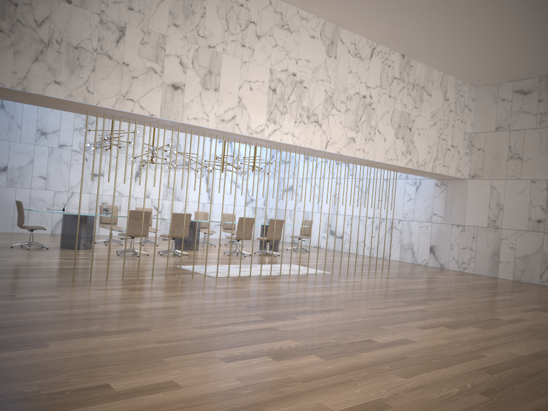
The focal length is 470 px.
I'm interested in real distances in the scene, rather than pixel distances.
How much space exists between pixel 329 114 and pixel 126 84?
4.14 m

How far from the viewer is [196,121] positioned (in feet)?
24.7

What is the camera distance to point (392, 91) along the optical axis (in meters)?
10.6

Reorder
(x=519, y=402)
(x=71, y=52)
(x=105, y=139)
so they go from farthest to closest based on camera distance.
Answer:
(x=105, y=139)
(x=71, y=52)
(x=519, y=402)

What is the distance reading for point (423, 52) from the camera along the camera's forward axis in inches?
414

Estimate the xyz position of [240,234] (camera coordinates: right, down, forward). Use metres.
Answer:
(-0.86, 0.72, 12.02)

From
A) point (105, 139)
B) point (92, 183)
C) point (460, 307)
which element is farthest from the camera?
point (92, 183)

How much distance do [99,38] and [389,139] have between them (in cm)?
650

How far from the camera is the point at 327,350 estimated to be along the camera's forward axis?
448cm

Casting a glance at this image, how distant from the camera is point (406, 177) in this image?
14.4 metres

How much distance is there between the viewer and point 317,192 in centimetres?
1730

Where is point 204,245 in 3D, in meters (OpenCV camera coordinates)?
(-2.08, 1.19, 14.21)

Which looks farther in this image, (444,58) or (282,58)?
(444,58)

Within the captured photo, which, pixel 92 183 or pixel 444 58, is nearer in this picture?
pixel 444 58

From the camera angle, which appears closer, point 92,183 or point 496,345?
point 496,345

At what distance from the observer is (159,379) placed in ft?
11.2

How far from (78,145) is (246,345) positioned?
8022 mm

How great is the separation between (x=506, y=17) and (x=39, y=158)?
12.1 m

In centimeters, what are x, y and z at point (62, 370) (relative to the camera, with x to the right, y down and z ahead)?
(-153, 119, 342)

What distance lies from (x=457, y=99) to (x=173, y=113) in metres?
8.12

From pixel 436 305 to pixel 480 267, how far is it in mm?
5828

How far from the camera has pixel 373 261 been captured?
13.6 m

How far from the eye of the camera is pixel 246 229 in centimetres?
1214
